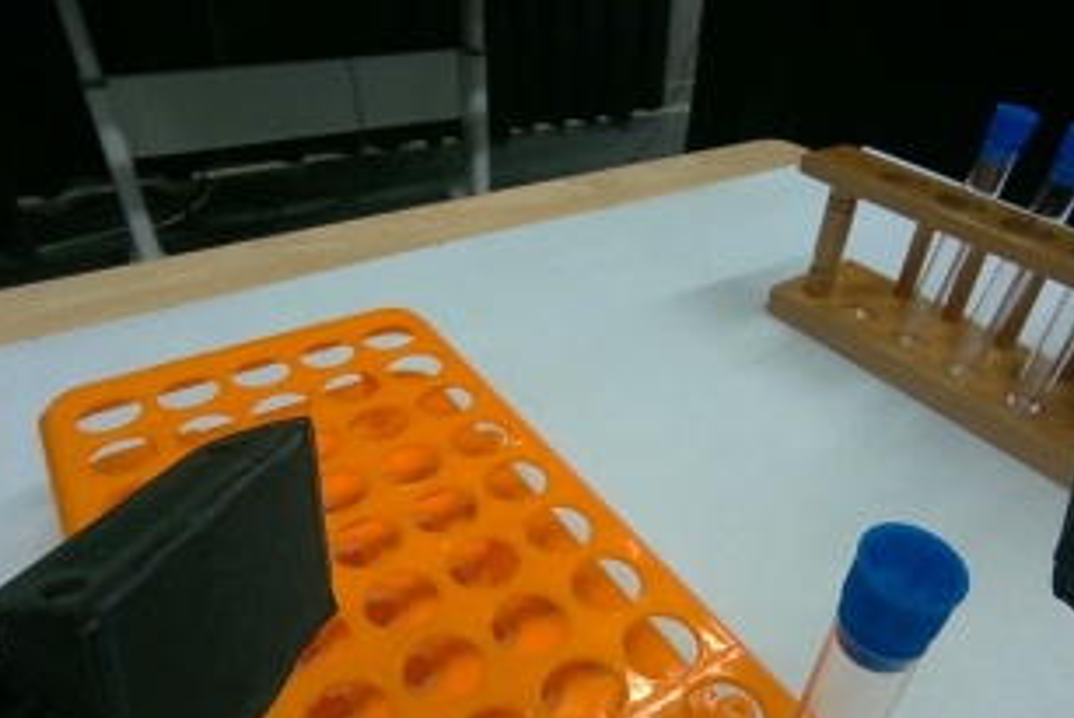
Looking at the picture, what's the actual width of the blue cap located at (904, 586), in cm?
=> 1.4cm.
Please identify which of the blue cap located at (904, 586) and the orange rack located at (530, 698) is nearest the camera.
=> The blue cap.
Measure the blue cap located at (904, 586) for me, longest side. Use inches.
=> 0.9in.
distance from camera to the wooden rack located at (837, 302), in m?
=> 0.393m.
